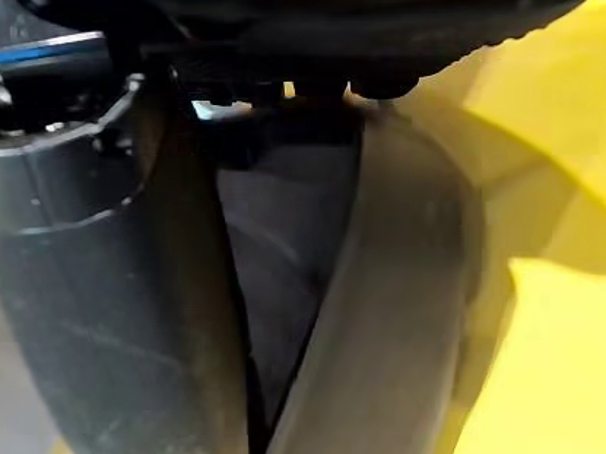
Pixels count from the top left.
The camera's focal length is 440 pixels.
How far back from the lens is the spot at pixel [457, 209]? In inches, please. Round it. 5 in
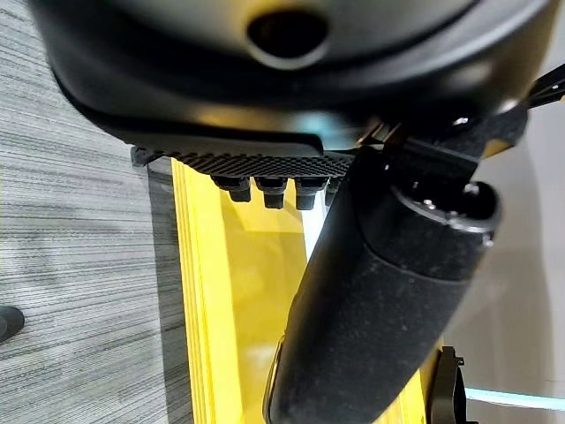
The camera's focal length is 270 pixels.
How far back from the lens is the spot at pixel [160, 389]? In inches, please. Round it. 25 in
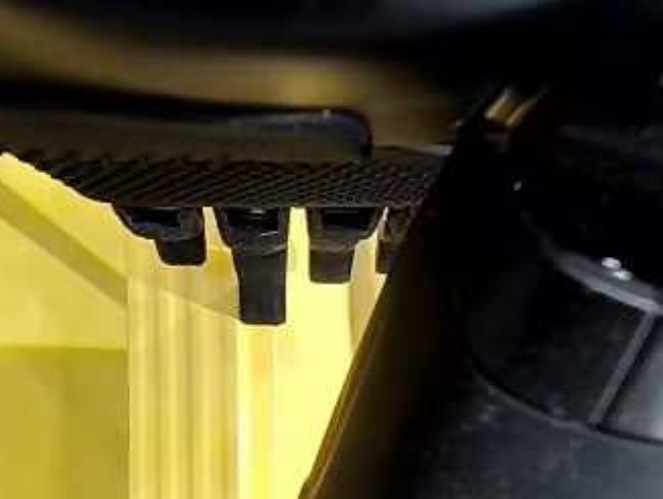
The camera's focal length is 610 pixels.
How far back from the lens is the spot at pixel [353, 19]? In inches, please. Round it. 2 in
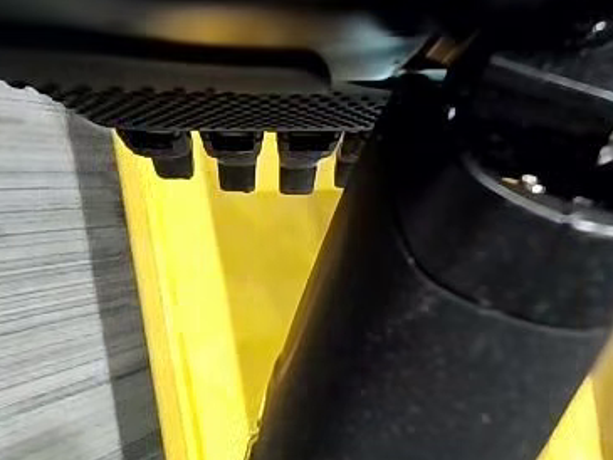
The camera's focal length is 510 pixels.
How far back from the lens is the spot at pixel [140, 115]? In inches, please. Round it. 3 in
